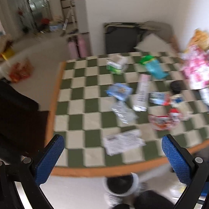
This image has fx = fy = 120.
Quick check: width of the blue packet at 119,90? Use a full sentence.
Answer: The width of the blue packet at 119,90 is 4.2 inches.
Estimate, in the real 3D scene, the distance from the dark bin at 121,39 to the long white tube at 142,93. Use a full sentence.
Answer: The actual distance between the dark bin at 121,39 and the long white tube at 142,93 is close to 38.7 inches.
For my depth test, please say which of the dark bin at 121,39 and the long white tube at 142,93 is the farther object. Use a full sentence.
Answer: Checking the dark bin at 121,39 against the long white tube at 142,93, the farther from the camera turns out to be the dark bin.
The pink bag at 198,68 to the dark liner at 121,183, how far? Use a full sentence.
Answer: From the pink bag at 198,68 to the dark liner at 121,183 it is 41.0 inches.
